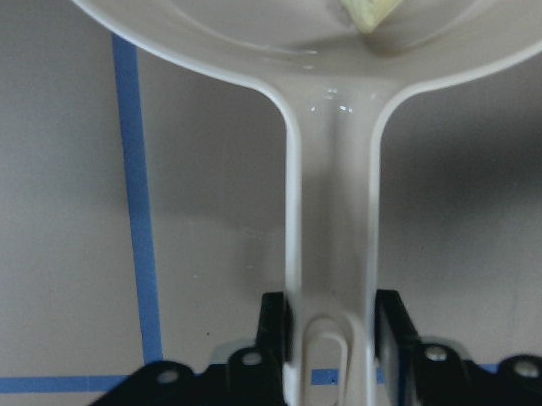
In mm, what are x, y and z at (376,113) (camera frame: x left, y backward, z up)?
(-37, -163, 31)

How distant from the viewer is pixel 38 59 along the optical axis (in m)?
0.206

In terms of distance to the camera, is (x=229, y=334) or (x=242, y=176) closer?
(x=242, y=176)

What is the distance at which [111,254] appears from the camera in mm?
230

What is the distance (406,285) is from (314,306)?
0.086 metres

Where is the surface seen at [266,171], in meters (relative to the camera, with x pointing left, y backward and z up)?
(0.002, -0.219, 0.015)

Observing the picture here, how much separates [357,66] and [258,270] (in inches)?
4.21

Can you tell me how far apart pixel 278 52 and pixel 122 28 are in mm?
65

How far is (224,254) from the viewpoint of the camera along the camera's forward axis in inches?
9.05

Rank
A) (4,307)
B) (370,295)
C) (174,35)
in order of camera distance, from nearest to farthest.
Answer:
(370,295)
(174,35)
(4,307)

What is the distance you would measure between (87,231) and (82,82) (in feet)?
0.225

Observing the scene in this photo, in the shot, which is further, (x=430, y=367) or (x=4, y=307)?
(x=4, y=307)

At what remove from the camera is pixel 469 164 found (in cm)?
21.7

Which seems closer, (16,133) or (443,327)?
(16,133)

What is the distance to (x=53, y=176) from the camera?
220 mm

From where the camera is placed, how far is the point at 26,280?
233 mm

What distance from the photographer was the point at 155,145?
21.6cm

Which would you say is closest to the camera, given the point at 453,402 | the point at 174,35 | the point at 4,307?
the point at 453,402

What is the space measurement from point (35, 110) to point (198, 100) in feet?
0.235

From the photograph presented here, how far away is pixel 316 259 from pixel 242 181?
0.066 metres

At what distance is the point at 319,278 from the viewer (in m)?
0.169

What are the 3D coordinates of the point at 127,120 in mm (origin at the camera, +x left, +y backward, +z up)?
(64, -213, 37)

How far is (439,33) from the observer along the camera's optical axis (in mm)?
198
